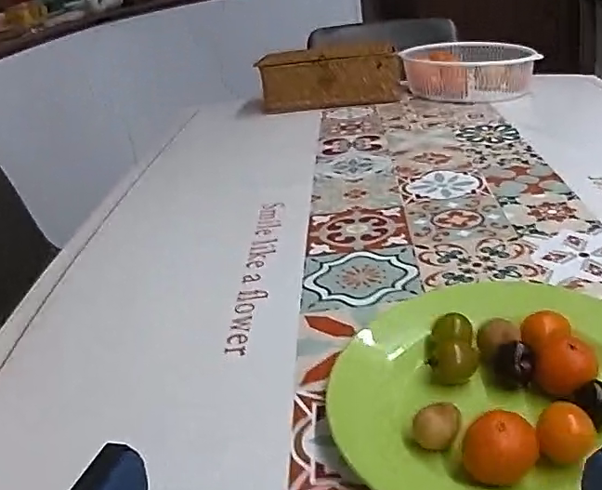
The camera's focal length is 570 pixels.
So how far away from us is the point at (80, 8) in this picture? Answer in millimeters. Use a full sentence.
The point at (80, 8) sits 1936 millimeters from the camera.

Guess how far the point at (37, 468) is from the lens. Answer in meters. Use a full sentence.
From the viewpoint of this photo, the point at (37, 468) is 0.331 meters away.

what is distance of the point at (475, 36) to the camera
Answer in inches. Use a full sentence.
The point at (475, 36) sits 89.6 inches from the camera.

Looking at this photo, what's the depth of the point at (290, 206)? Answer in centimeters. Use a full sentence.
Relative to the camera, the point at (290, 206) sits at a depth of 64.1 centimeters.

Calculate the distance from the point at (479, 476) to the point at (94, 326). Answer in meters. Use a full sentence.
The Euclidean distance from the point at (479, 476) to the point at (94, 326) measures 0.353 meters.

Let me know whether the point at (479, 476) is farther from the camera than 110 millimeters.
Yes.

